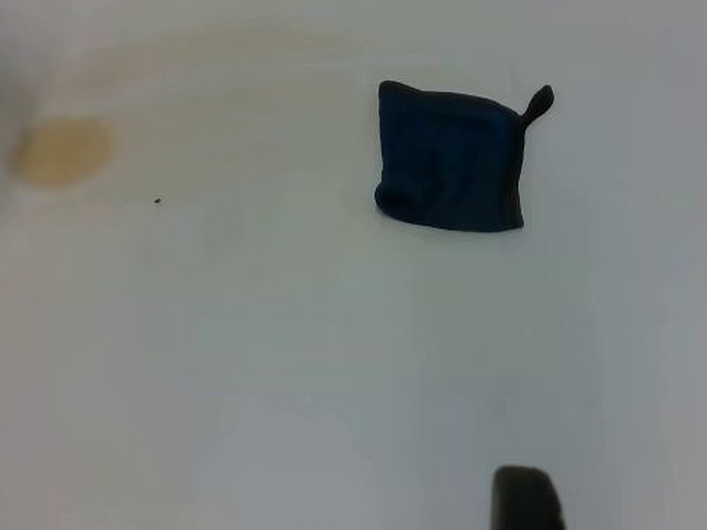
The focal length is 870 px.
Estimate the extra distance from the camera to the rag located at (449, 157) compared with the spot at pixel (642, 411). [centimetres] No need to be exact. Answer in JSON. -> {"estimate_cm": 10}
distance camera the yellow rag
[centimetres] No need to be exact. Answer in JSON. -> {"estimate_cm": null}
